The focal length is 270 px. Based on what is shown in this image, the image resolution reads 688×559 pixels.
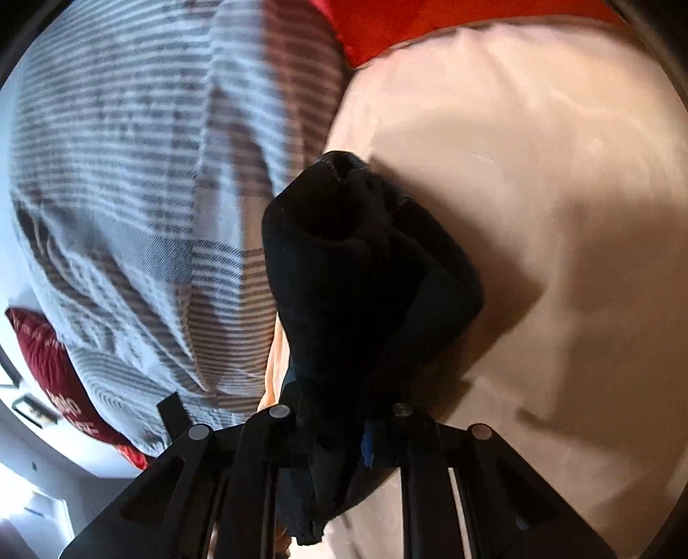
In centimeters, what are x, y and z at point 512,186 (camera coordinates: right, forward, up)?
(6.5, 7.9, 4.0)

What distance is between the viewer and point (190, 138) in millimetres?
170

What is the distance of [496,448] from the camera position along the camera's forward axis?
0.057 metres

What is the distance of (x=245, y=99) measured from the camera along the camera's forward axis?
156 mm

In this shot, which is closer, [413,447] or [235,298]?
[413,447]

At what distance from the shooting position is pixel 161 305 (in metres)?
0.264

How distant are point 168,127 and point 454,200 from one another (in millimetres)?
229

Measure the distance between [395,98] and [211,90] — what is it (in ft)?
0.471

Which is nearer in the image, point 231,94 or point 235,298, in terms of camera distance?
point 231,94

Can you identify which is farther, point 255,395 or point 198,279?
point 255,395

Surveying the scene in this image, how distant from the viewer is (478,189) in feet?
0.308

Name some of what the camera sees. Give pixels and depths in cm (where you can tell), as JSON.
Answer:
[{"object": "peach sheet", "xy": [538, 194], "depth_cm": 7.0}, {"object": "red pillow", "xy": [56, 379]}, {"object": "pants", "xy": [353, 275]}]

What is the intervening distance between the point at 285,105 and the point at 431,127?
4.59 inches

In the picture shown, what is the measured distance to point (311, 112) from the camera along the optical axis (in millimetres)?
176

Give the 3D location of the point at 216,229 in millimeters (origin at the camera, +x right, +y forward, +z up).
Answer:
(-114, 223, 59)

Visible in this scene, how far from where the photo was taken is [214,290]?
26.2 centimetres

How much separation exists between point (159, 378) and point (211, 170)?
0.376m

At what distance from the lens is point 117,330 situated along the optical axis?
0.304 m
